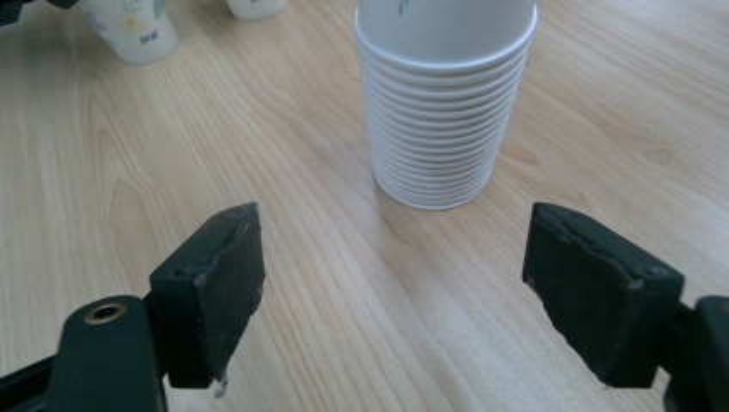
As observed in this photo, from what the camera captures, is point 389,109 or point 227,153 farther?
point 227,153

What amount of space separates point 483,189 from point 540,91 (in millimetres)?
94

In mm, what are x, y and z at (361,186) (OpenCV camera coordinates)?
(-1, -12, 225)

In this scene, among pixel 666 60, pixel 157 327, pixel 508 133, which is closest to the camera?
pixel 157 327

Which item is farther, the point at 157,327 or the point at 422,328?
the point at 422,328

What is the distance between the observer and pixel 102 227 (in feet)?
0.749

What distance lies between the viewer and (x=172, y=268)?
0.066 meters

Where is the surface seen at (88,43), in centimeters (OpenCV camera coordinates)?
(-25.6, -15.1, 34.4)

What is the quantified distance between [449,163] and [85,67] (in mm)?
334

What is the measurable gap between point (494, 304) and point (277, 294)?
0.108m

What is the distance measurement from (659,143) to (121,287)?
0.321 meters

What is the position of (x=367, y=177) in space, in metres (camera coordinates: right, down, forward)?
(0.002, -0.017, 0.229)

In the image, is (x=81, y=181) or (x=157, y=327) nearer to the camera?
(x=157, y=327)

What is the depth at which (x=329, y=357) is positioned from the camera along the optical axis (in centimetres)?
17.4

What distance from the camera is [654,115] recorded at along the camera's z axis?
23.3 cm

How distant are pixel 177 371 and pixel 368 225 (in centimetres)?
14.8

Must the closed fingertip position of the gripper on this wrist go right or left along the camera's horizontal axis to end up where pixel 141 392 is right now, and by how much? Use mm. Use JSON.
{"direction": "left", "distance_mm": 38}

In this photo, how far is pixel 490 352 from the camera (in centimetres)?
16.8

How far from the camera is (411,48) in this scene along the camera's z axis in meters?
0.132

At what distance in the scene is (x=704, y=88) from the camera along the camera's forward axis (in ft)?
0.791

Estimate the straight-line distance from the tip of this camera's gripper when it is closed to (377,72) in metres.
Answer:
0.071

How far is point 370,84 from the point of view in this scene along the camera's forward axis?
16.1 centimetres

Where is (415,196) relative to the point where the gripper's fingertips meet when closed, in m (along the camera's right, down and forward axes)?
(0.019, -0.012, 0.092)

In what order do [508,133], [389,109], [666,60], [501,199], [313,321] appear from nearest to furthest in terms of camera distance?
[389,109], [313,321], [501,199], [508,133], [666,60]

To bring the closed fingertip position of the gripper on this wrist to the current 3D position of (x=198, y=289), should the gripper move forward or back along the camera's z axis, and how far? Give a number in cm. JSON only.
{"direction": "back", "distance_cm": 4.8}

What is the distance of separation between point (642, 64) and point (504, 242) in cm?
18.0

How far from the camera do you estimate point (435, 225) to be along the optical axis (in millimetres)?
206
